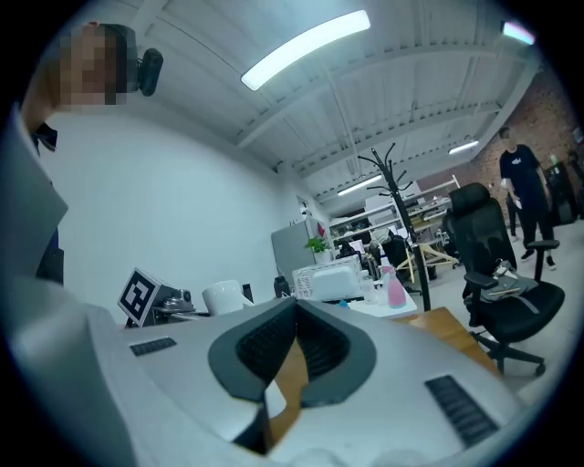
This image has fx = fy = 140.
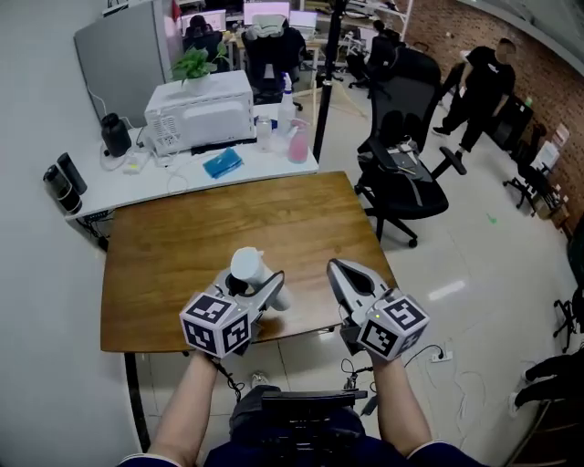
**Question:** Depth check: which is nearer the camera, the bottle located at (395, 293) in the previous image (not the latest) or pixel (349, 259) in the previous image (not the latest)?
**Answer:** The bottle located at (395, 293) in the previous image (not the latest).

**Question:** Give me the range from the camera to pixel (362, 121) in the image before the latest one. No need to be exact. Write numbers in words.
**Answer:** One hundred sixty-nine centimetres.

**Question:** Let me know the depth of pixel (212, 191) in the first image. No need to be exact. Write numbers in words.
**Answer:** One hundred sixteen centimetres.

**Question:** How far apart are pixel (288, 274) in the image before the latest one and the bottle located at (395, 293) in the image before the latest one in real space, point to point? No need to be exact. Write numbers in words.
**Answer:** One hundred sixteen centimetres.

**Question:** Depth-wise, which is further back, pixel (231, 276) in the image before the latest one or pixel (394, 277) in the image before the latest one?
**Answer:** Pixel (231, 276) in the image before the latest one.

